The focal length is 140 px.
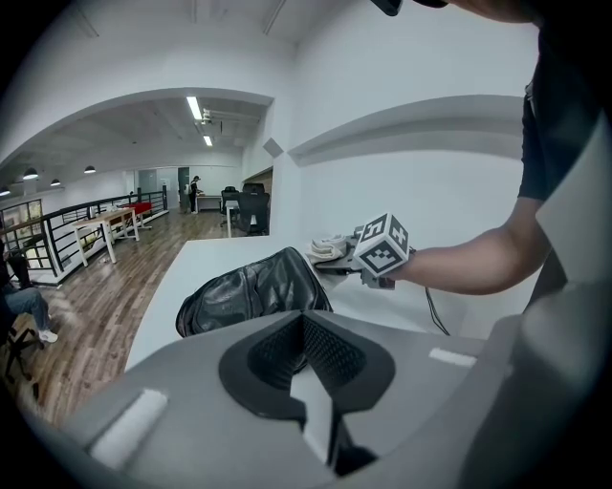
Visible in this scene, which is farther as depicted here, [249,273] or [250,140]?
[250,140]

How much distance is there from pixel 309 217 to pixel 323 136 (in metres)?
0.741

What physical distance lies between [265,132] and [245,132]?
3.728 metres

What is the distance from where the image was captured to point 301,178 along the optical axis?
1.481 metres

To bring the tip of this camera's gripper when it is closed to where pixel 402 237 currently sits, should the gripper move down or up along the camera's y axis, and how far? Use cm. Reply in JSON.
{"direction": "up", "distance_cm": 6.0}

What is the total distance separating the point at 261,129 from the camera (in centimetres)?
265.7

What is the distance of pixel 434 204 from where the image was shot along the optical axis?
1.587 feet

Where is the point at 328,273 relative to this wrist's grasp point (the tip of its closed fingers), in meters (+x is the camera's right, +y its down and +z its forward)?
(0.052, 0.020, 0.214)

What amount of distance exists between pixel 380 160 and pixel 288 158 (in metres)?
1.056

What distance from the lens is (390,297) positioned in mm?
423

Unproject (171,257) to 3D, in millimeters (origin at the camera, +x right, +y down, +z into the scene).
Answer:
(-2197, 268, 1937)

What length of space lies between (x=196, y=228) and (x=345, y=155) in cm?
395.8

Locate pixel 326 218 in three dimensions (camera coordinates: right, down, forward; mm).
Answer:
(202, -195, 1178)

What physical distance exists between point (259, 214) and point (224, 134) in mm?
4078

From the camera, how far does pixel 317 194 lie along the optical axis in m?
1.254

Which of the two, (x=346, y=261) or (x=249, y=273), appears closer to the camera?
(x=346, y=261)

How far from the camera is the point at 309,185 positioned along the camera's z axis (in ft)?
4.465

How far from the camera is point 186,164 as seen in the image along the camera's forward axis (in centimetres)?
410.8

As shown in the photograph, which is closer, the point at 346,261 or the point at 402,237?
the point at 402,237

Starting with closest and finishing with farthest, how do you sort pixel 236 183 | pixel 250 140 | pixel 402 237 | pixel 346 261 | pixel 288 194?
pixel 402 237, pixel 346 261, pixel 288 194, pixel 250 140, pixel 236 183

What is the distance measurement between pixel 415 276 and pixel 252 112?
4.088m

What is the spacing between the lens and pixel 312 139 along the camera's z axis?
999 millimetres

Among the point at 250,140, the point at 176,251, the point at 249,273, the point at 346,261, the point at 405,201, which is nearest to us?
the point at 346,261

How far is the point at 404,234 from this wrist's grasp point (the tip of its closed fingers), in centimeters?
20.5

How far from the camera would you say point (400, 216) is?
64.0cm

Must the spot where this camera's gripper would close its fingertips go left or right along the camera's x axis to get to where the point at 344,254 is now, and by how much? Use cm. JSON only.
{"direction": "right", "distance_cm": 8.2}

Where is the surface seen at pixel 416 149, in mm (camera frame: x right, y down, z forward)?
(535, -434, 504)
